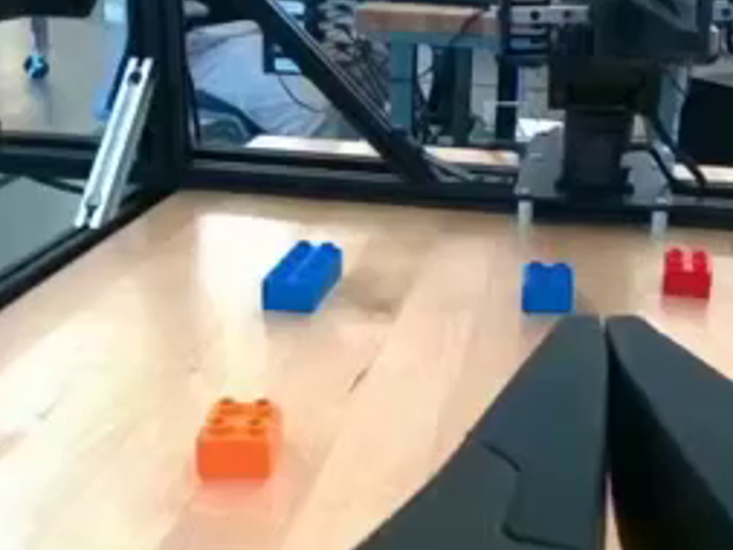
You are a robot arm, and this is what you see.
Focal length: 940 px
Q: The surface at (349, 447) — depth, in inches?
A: Roughly 18.0 in from the viewpoint.
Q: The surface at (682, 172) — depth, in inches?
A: Roughly 31.4 in from the viewpoint.
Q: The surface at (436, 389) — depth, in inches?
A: Roughly 19.8 in from the viewpoint.
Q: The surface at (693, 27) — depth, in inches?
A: Roughly 19.7 in from the viewpoint.
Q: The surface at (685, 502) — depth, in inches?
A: Roughly 3.2 in from the viewpoint.
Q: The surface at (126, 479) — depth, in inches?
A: Roughly 17.4 in from the viewpoint.
